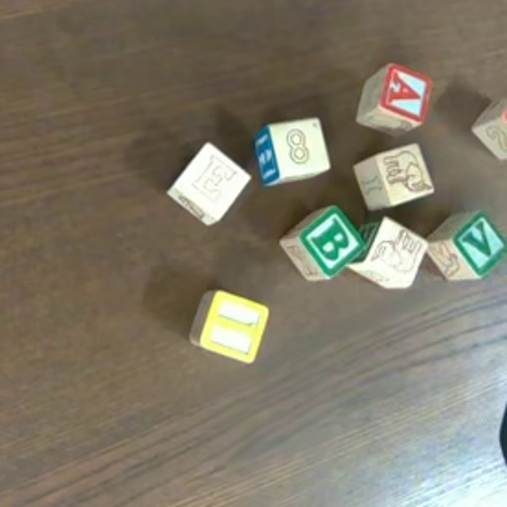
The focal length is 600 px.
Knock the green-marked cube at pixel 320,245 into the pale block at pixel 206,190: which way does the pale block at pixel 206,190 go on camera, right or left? left
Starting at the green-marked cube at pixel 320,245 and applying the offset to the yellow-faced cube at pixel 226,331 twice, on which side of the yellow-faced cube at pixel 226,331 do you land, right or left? left
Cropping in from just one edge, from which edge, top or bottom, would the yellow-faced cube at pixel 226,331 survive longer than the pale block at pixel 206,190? top
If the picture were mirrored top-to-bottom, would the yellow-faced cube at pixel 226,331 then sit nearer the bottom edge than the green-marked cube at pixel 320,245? no
